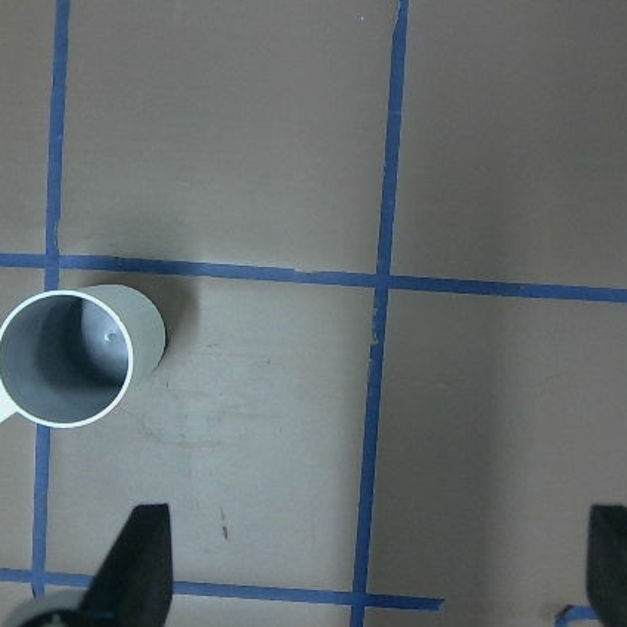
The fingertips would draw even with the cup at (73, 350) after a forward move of 33.9 cm.
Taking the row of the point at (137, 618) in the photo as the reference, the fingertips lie above it.
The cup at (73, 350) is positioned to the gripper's left.
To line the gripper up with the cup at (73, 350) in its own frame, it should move 19.7 cm left and 3.6 cm down.
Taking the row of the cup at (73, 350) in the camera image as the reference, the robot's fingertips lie below it.
